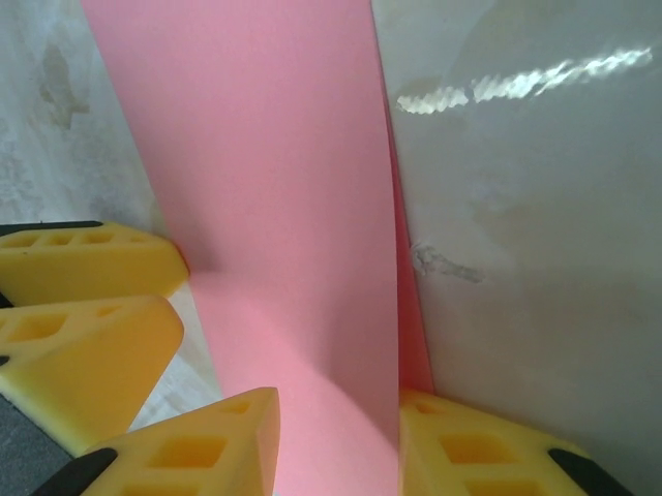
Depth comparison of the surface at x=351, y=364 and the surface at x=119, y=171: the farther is the surface at x=119, y=171.
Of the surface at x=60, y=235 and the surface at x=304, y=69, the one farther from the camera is the surface at x=60, y=235.
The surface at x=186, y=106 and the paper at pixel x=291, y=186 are 39 mm apart.
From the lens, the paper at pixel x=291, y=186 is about 90 mm away.
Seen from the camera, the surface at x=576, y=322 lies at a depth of 60 mm.
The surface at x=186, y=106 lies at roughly 104 mm from the camera.
